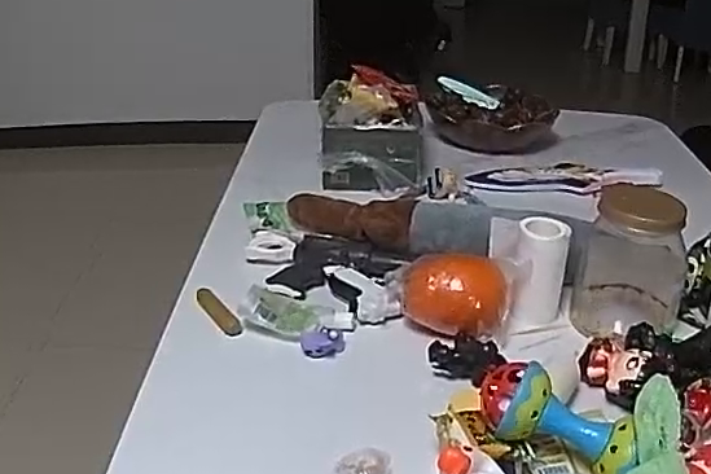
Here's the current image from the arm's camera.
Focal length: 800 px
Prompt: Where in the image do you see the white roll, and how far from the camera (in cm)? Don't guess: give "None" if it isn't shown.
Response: [539, 268], 79.4 centimeters

